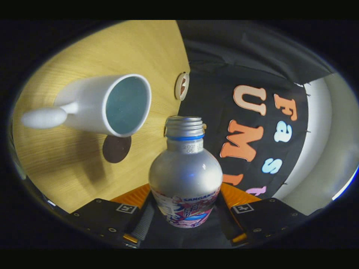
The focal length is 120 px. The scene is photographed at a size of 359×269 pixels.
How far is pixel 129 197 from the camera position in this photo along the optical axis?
9.6 centimetres

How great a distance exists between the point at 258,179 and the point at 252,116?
1.914 ft

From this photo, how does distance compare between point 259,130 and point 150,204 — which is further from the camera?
point 259,130

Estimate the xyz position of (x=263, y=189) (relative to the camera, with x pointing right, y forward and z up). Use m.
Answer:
(0.722, 0.736, -0.549)

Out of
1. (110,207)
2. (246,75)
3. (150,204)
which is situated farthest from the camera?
(246,75)

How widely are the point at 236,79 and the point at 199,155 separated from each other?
2.972ft

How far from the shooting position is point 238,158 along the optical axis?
78.6 cm

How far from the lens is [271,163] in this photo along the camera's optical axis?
28.63 inches

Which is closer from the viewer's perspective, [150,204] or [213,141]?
[150,204]

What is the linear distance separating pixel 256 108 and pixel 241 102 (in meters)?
0.135

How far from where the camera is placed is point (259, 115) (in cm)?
73.2

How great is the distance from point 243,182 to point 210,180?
926 millimetres

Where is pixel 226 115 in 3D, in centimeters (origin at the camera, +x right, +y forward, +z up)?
(32.1, 78.1, 15.4)

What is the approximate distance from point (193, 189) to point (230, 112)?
0.805 m

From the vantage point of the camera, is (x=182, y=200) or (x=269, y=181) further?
(x=269, y=181)

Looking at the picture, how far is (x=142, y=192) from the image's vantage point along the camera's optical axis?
11.0 cm

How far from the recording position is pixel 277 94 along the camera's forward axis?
67.3 centimetres

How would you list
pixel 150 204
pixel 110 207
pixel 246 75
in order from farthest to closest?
pixel 246 75 → pixel 150 204 → pixel 110 207

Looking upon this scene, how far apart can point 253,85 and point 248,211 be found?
0.965 meters

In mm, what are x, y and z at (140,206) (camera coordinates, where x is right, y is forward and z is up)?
(-35, 81, -71)

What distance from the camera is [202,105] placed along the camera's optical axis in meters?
0.803

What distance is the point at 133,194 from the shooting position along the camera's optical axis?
103 mm

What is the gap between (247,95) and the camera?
2.419 ft
